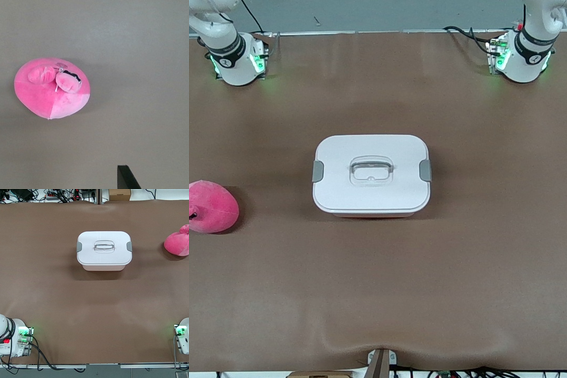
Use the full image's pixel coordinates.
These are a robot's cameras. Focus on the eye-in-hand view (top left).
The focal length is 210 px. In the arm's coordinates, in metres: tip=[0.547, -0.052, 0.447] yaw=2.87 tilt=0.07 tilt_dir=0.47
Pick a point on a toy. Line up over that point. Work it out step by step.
Toy: pixel (52, 89)
Where the gripper would land: (69, 97)
Offset right in the picture: about -0.038 m
Offset up in the picture: about 0.020 m
Picture right, in the arm's axes = (cos(yaw), sin(yaw)) = (cos(2.87), sin(2.87)) = (-0.963, 0.268)
Picture up, in the arm's axes = (-sin(yaw), cos(yaw)) = (-0.268, -0.963)
Move = offset right * picture right + offset up * picture up = -0.038 * (-0.963, 0.268) + 0.020 * (-0.268, -0.963) = (0.031, -0.029) m
New position = tip + move = (0.547, -0.052) + (0.031, -0.029) = (0.578, -0.081) m
Length of the move = sqrt(0.031^2 + (-0.029)^2) = 0.042 m
Lined up before the move (within 0.02 m)? 0.042 >= 0.02, so no
